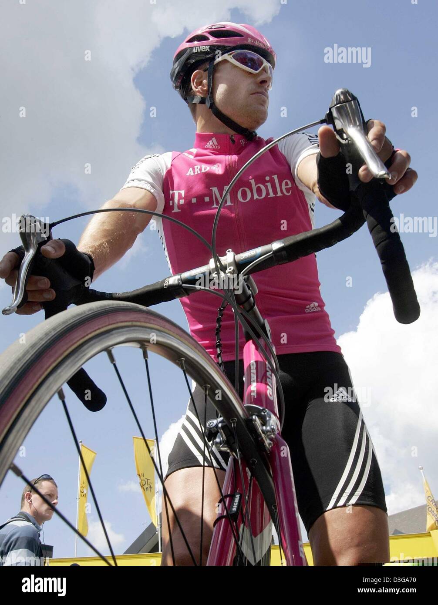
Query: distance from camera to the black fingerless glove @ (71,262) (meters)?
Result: About 1.30 m
